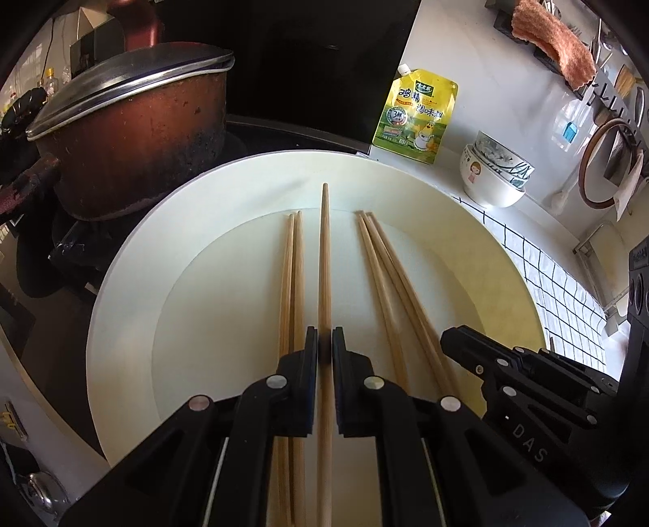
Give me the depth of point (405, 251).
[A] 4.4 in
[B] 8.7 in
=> B
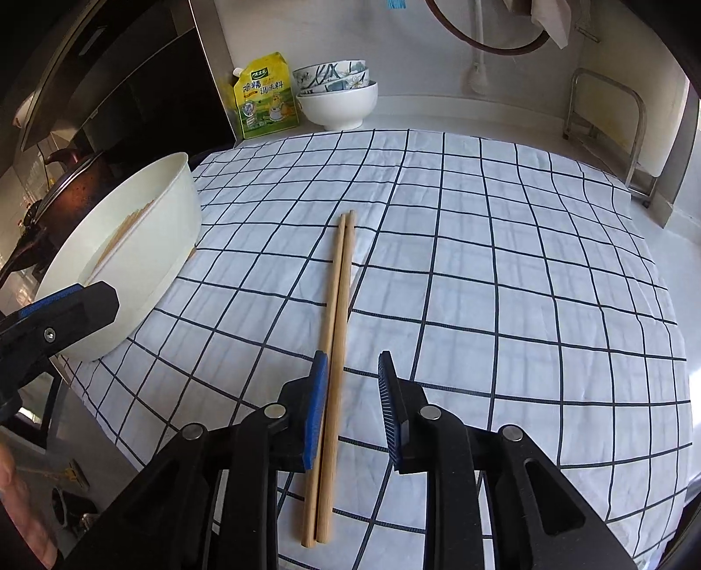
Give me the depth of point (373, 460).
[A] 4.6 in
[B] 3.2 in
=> A
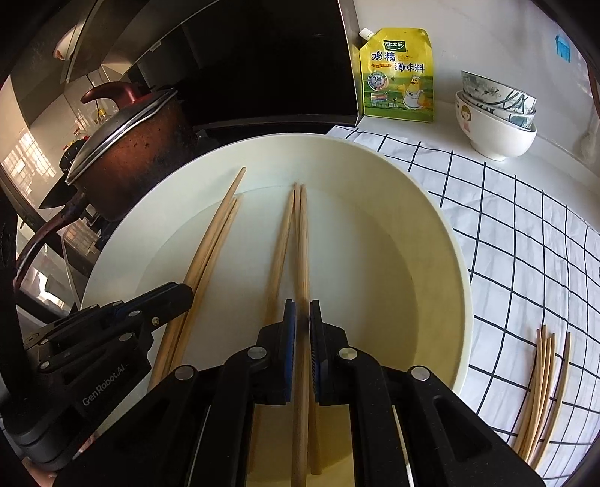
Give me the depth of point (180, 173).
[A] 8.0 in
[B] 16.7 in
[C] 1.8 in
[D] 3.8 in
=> A
